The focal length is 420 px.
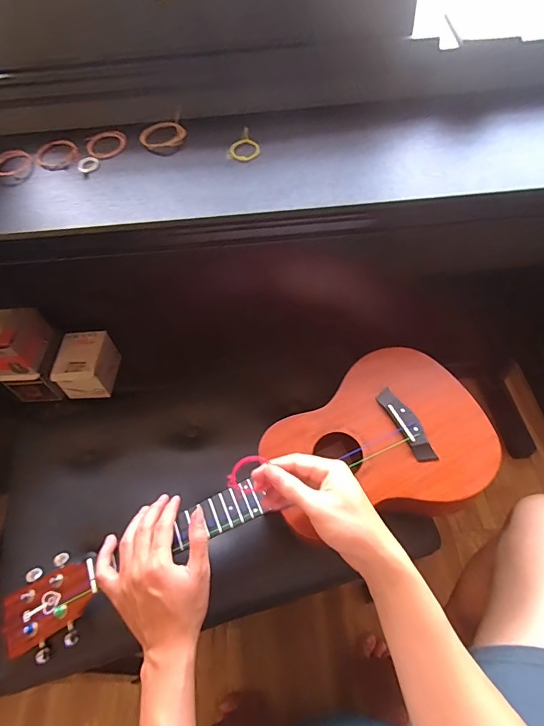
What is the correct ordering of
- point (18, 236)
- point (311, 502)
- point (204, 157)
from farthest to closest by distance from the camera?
point (204, 157) → point (18, 236) → point (311, 502)

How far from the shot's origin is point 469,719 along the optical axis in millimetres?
330

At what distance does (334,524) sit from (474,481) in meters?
0.190

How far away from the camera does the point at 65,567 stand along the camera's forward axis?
0.493 metres

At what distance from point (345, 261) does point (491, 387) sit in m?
0.584

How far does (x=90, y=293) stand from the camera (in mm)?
1180

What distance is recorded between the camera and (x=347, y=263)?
4.227 feet

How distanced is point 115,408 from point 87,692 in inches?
27.41

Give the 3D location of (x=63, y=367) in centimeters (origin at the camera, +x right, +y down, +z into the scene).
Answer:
(-57.2, 1.3, 114.9)

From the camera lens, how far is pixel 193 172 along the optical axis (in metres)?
0.567

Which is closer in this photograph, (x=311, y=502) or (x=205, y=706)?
(x=311, y=502)

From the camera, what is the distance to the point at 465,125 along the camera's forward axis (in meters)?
0.594

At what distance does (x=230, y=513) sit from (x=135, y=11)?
0.719m

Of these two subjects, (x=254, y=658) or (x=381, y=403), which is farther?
(x=254, y=658)

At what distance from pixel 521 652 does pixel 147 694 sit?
384mm

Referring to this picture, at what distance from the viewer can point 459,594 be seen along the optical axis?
0.627 m

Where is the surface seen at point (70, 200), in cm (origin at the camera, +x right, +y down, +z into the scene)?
(-26.8, -21.7, 55.8)

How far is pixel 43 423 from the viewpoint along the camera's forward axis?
1206 mm

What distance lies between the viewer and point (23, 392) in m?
1.173

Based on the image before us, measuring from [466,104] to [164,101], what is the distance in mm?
444

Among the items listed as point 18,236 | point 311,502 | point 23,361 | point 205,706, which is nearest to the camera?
point 311,502

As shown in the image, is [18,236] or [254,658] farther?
[254,658]

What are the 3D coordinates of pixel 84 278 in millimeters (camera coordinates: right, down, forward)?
(-518, -233, 1153)
